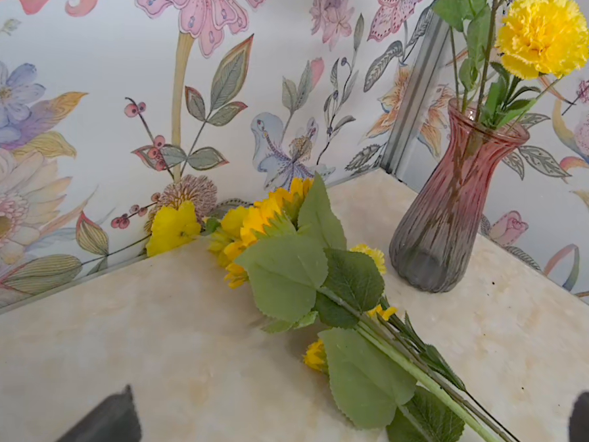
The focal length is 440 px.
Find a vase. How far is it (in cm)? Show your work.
Position in the image: (433, 241)
Edges: (417, 288), (485, 129)
Apparent span = √((485 − 417)² + (288 − 129)²) = 173 px
True span ≈ 20.7 cm
Depth = focal length × true span ÷ apparent span = 440 × 20.7 ÷ 173 = 52.6 cm
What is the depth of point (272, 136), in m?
0.576
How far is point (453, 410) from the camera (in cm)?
36.4
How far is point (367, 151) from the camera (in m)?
0.820
